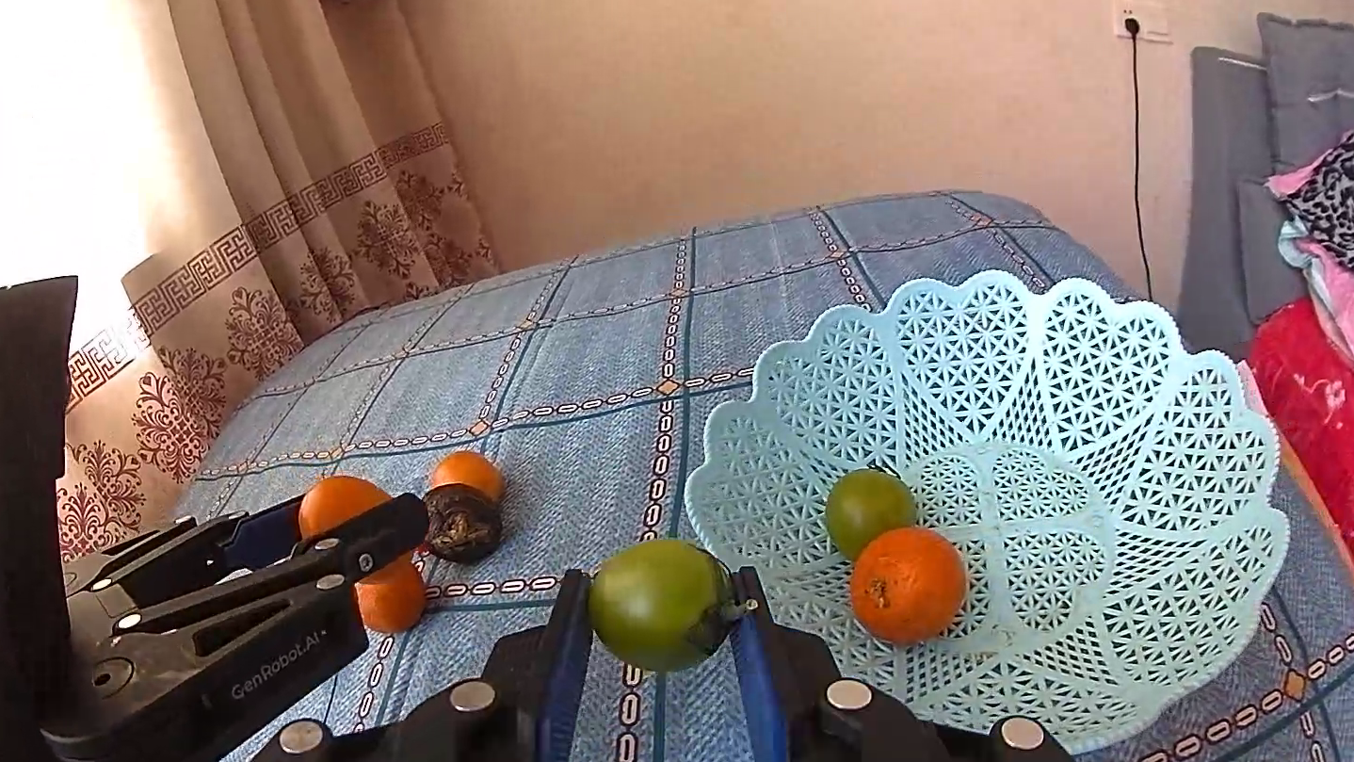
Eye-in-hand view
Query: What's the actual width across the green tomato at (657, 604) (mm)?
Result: ~29 millimetres
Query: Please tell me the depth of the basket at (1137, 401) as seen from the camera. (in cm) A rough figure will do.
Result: ~18 centimetres
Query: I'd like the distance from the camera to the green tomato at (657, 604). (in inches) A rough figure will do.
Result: ~4 inches
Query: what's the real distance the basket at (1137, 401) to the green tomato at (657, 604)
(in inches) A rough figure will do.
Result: ~9 inches
